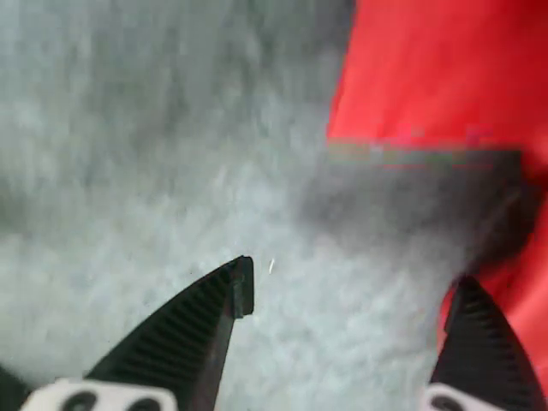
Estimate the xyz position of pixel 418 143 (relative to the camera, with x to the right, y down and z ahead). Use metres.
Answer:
(0.045, -0.021, 0.129)

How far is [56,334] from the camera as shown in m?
0.188

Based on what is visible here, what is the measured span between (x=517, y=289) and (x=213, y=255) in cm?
11.6

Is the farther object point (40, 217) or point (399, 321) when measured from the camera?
point (399, 321)

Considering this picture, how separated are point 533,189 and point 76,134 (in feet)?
0.530

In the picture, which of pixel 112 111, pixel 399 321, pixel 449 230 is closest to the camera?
pixel 112 111

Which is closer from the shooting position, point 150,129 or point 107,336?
point 150,129

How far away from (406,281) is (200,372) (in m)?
0.105

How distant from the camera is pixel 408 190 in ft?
0.461

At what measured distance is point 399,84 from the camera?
0.117m

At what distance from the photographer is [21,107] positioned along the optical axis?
12.9 cm

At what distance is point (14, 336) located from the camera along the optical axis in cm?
19.0

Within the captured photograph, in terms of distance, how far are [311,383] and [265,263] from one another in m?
0.081

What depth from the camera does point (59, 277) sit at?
0.553 feet

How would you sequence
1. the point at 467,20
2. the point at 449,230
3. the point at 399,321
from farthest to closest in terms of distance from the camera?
the point at 399,321 > the point at 449,230 > the point at 467,20

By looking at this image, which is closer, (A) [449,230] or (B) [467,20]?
(B) [467,20]

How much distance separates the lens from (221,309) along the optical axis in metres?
0.106

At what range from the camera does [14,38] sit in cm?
11.7

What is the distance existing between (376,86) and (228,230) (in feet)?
0.251

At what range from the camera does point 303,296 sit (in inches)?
6.67

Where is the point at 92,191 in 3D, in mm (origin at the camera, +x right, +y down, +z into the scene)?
(-71, -5, 145)

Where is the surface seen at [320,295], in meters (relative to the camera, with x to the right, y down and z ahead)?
(0.017, 0.039, 0.169)

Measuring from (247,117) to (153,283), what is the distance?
87mm
